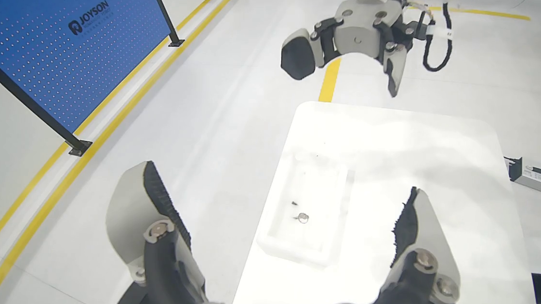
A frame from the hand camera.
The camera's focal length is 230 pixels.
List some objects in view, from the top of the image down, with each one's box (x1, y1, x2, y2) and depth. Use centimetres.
1. small black part: [281, 37, 316, 80]; 28.5 cm
2. small black part: [509, 158, 523, 182]; 119.9 cm

